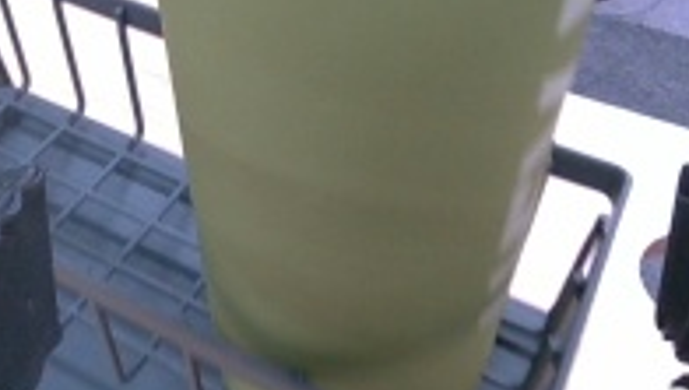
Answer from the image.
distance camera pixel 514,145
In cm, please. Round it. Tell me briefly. Around 12 cm.
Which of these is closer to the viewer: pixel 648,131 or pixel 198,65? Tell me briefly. I'd say pixel 198,65.
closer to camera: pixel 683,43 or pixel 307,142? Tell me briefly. Should be pixel 307,142.
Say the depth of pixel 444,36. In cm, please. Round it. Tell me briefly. 10 cm, roughly.
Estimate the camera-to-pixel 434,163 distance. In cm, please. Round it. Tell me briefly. 11 cm or so.
